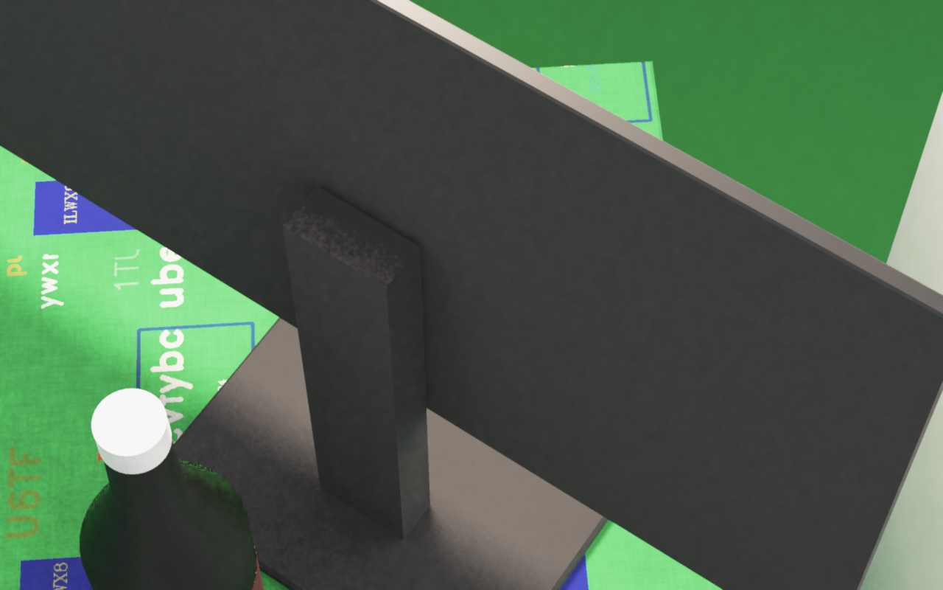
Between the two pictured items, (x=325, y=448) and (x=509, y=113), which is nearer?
(x=509, y=113)

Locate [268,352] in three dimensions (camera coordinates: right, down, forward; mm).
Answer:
(-114, 32, 1209)

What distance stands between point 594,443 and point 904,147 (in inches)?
47.96

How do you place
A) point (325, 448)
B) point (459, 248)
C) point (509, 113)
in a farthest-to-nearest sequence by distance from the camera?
point (325, 448), point (459, 248), point (509, 113)

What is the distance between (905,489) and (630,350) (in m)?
0.727

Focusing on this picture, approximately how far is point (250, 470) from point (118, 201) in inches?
6.71

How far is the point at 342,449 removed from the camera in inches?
43.36

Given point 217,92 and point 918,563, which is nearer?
point 217,92

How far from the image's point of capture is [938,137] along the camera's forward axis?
4.619ft

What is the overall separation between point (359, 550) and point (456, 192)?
33.2 centimetres

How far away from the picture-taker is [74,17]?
3.164 feet

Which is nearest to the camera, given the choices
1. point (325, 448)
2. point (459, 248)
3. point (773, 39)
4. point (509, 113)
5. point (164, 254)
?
point (509, 113)

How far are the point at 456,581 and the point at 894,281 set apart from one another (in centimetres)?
45.8

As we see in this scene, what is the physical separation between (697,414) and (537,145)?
0.155 meters

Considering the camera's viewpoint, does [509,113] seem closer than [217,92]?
Yes

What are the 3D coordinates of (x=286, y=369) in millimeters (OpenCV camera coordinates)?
(-103, 41, 1204)

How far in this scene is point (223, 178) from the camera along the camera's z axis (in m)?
1.001

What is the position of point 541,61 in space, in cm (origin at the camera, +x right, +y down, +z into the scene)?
(7.1, -23.5, 217.2)

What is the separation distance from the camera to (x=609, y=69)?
1.317m

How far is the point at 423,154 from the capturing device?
86.6 centimetres

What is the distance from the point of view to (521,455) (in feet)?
3.413

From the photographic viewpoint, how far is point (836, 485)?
0.870 metres

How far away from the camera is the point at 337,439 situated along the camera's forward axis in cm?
109.5
